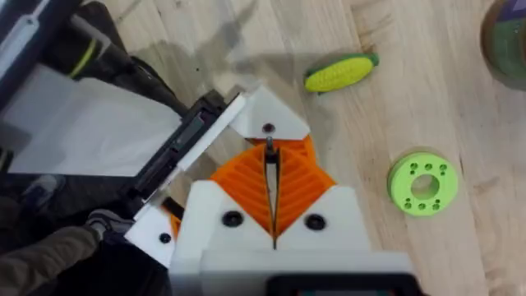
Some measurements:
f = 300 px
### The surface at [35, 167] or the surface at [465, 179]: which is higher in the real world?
The surface at [35, 167].

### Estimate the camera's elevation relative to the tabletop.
40.7 cm.

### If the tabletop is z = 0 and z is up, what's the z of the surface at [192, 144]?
19.7 cm.

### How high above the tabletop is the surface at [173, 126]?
19.5 cm.

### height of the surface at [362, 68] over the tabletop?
3.0 cm.

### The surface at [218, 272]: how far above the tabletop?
33.7 cm.

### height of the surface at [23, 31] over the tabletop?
30.3 cm.

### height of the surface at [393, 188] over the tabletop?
1.9 cm.

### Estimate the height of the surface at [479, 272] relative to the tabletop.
0.0 cm.

